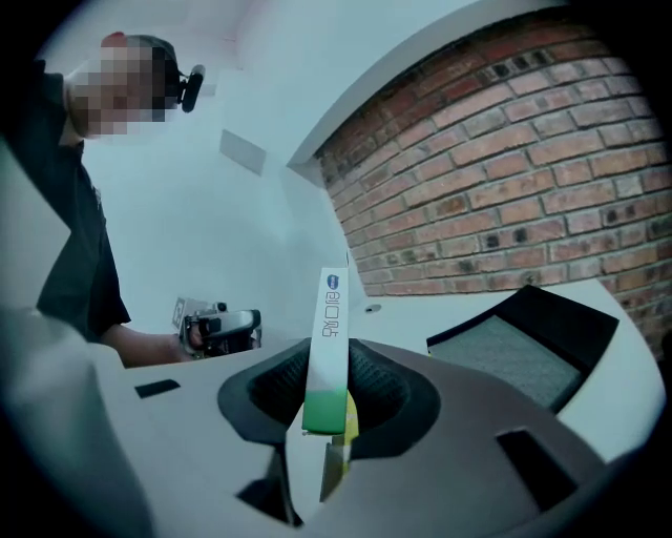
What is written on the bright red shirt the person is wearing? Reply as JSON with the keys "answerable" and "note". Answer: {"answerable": false, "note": "The person's shirt is dark, not bright red."}
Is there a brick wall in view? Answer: Yes, a brick wall is visible on the right side.
What depth does the camera see the spot at pixel <231, 239> at? Answer: 56.3 cm
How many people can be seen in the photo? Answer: One person
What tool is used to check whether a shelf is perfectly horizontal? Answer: A spirit level
